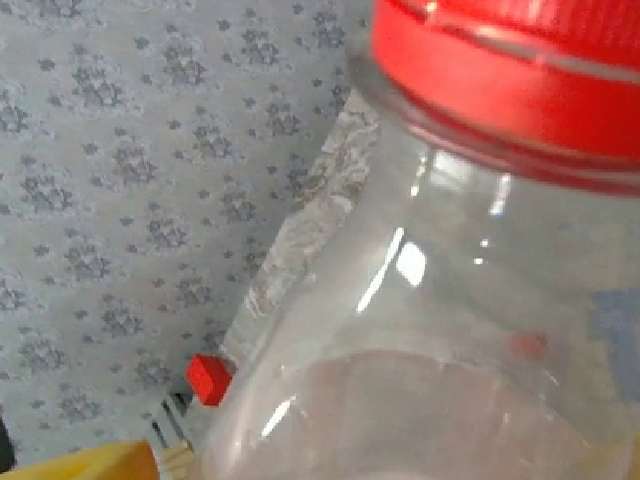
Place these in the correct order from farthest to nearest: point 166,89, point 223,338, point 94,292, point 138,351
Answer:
1. point 223,338
2. point 138,351
3. point 94,292
4. point 166,89

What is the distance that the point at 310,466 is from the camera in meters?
0.07

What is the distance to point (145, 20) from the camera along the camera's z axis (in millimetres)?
597

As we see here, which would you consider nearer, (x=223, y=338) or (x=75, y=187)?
(x=75, y=187)

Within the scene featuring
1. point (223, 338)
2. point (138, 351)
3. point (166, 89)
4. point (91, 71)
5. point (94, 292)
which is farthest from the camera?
point (223, 338)

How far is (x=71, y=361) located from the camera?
698 millimetres

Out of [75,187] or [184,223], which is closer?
[75,187]

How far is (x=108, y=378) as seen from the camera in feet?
2.39

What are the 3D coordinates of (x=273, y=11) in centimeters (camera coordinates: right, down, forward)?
(-4.9, -24.7, 65.4)

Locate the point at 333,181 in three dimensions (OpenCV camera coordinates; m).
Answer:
(0.016, -0.063, 0.650)

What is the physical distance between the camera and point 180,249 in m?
0.71

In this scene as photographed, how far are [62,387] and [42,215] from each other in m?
0.21

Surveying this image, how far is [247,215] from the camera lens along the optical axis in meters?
0.74

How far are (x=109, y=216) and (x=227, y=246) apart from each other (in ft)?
0.47

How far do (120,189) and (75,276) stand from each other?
105mm

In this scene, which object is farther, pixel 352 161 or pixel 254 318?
pixel 254 318

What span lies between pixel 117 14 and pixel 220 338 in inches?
15.76

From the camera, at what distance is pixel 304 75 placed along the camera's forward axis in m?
0.70

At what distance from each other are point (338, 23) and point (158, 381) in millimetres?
485

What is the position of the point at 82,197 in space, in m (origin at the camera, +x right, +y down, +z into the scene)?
(-0.239, -0.043, 0.634)

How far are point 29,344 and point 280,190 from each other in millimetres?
319

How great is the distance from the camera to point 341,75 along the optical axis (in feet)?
2.38

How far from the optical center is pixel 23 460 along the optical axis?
0.72m
